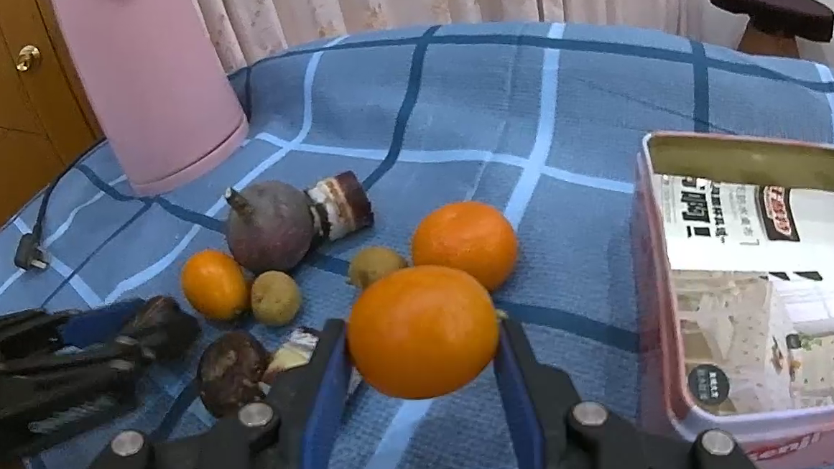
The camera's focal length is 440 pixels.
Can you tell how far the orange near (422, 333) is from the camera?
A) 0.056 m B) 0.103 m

B

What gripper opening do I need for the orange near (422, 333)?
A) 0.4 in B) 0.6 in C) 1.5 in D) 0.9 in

C

